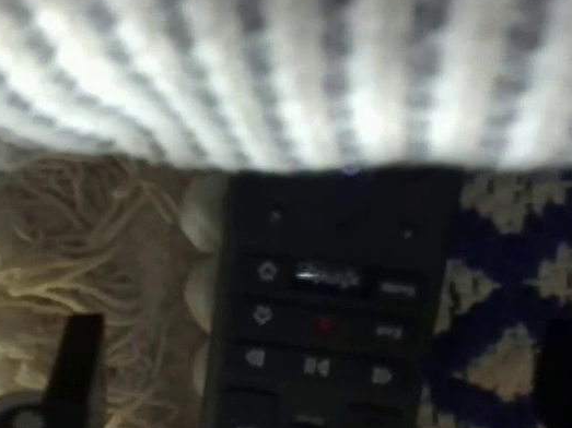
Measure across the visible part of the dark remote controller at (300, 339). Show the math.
True size ≈ 4.5 cm
Opposite edges: (213, 330), (423, 353)
Apparent size = sqrt((423 - 213)^2 + (353 - 330)^2) = 211 px
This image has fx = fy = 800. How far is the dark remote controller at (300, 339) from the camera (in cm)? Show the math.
Distance from the camera = focal length * true size / apparent size = 800 * 4.5 / 211 = 17.1 cm
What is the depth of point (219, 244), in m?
0.18
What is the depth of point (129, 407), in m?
0.19
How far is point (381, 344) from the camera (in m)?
0.17
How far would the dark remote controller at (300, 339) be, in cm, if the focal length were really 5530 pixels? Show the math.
Distance from the camera = focal length * true size / apparent size = 5530 * 4.5 / 211 = 117.9 cm
